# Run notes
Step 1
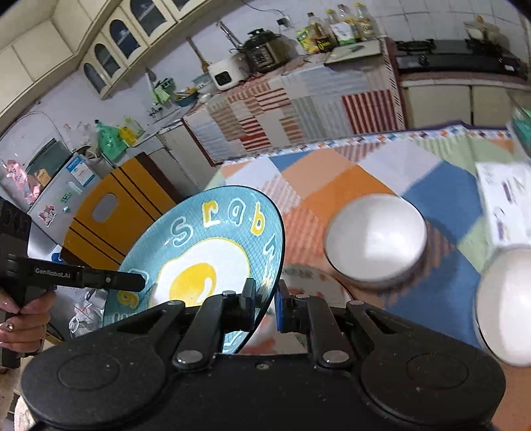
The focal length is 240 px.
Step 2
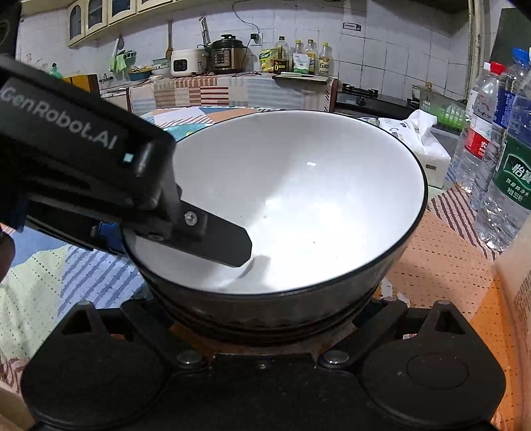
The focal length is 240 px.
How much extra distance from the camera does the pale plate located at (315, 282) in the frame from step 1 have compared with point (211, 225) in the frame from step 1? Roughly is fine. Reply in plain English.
The pale plate located at (315, 282) in the frame from step 1 is farther by 6 centimetres.
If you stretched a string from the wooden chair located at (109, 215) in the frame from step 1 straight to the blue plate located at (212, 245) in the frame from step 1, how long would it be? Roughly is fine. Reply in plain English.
Straight line: 59 centimetres.
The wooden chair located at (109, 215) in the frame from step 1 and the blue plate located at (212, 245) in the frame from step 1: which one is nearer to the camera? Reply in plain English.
Looks like the blue plate.
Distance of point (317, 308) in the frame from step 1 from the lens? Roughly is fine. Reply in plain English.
Estimated at 9 centimetres.
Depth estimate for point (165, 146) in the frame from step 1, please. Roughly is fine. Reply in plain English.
Maybe 187 centimetres.
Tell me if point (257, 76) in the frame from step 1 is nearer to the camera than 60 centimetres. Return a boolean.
false
